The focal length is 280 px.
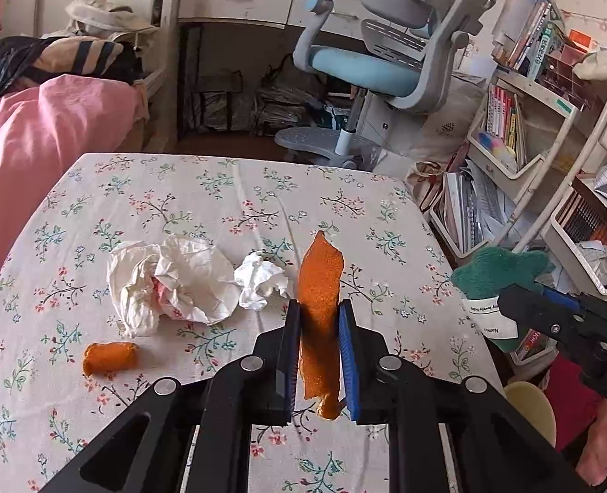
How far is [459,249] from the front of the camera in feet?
2.723

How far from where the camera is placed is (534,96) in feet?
1.635

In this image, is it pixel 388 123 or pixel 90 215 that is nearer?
pixel 90 215

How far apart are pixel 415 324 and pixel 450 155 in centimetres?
83.9

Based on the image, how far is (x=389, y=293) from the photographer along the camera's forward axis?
261 millimetres

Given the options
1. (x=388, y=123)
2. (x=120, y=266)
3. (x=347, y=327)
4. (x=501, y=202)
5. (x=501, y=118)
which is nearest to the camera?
(x=347, y=327)

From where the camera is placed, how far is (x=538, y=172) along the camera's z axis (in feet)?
1.753

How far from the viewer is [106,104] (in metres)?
0.392

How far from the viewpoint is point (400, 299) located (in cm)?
25.7

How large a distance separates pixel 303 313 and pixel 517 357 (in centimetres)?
76.0

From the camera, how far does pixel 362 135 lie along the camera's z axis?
122.8 cm

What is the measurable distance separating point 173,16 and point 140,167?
0.817 meters

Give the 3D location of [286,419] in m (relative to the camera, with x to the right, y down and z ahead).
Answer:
(-0.005, 0.047, 0.067)

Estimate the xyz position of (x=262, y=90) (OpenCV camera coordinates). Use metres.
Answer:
(-0.215, -0.776, 1.259)

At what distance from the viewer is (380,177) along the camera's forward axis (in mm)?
399

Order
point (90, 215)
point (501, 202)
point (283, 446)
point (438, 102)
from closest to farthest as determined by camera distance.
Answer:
point (283, 446)
point (90, 215)
point (438, 102)
point (501, 202)

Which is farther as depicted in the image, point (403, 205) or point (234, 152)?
point (234, 152)

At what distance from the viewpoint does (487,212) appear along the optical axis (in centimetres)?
75.7

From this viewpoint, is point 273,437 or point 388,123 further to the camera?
point 388,123

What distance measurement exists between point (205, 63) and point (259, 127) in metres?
0.539

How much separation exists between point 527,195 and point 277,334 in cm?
80.3

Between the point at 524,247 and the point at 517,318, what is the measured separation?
684 mm

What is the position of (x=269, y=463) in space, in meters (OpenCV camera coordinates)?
(-0.023, 0.140, 0.143)
